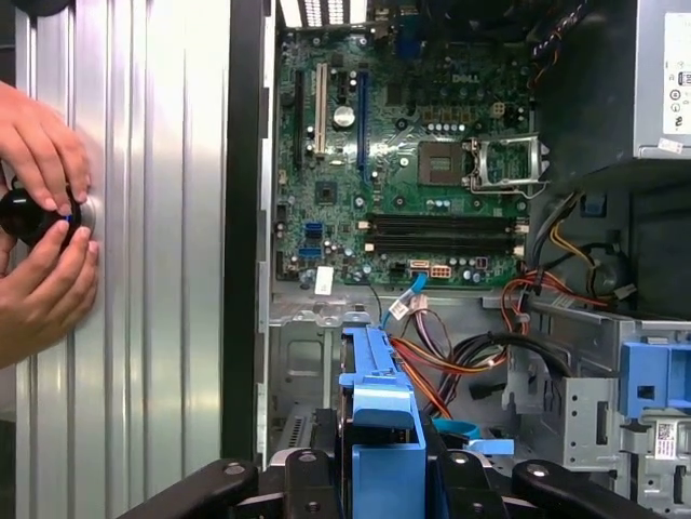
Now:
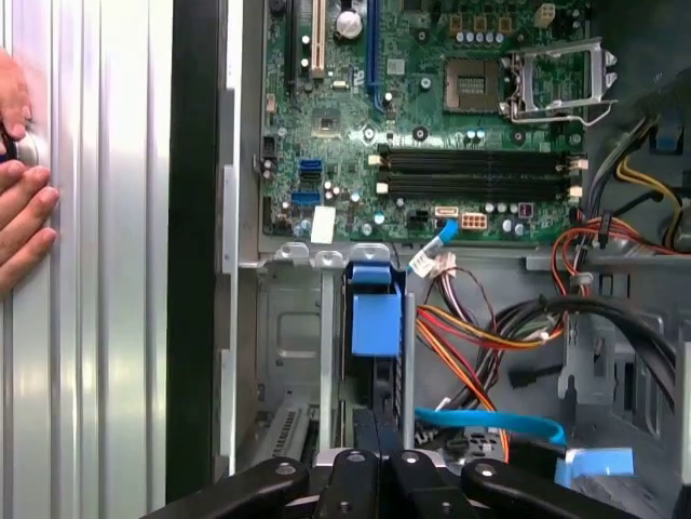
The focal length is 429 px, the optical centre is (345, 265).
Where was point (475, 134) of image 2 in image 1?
[442, 203]
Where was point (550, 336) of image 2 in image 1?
[495, 363]
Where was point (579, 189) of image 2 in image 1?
[521, 248]
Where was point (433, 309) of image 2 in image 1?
[407, 343]
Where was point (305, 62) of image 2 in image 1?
[309, 147]
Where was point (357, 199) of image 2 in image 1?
[350, 253]
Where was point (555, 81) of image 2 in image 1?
[506, 160]
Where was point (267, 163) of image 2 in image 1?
[280, 226]
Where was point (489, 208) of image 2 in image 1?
[453, 261]
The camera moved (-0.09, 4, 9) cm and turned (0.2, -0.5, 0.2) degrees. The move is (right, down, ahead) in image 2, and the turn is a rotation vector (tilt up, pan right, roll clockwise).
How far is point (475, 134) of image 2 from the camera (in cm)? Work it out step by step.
In image 1: (442, 203)
Lens distortion: small
Corrected for the turn = (442, 203) rotated by (-0.2, 0.5, -0.2) degrees = (446, 204)
Shift in y = 204 - 134 = 70 px
Pixels from centre = 204 - 265 = -61 px
Depth = (focal length * move down - pixels from centre * move ahead) / shift = (429 * 4 - (-61) * 9) / 70 = (1716 - (-549)) / 70 = 2265 / 70 = 32.4 cm
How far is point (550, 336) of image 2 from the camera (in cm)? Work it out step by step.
In image 1: (495, 363)
Lens distortion: small
Corrected for the turn = (495, 363) rotated by (-0.2, 0.5, -0.2) degrees = (500, 364)
Shift in x = 500 - 550 = -50 px
Pixels from centre = 500 - 345 = 155 px
Depth = (focal length * move right - pixels from centre * move ahead) / shift = (429 * (-0.09) - 155 * 9) / (-50) = (-38.61 - 1395) / (-50) = -1433.61 / (-50) = 28.7 cm
